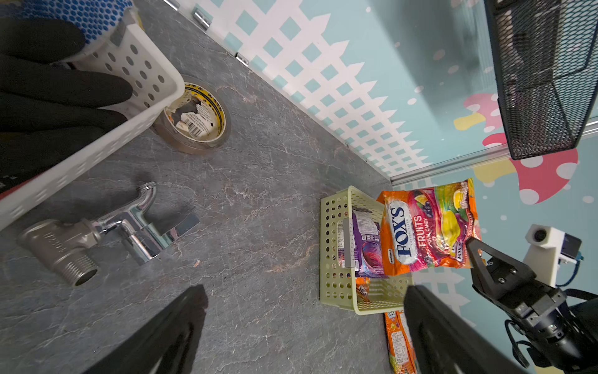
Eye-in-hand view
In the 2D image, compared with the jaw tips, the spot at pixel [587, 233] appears higher.
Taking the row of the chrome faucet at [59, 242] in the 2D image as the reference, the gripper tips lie below it.
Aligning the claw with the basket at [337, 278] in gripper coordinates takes 6.4 centimeters right and 22.5 centimeters down.
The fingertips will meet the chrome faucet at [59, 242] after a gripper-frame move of 18.6 centimeters left, 2.4 centimeters down and 6.1 centimeters forward.
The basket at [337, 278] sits 37.2 centimeters from the camera.
